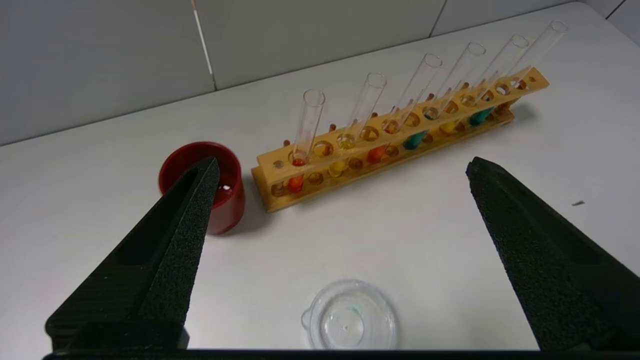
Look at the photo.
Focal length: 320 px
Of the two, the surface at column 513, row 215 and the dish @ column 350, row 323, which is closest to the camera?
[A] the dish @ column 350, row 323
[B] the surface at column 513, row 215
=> [B]
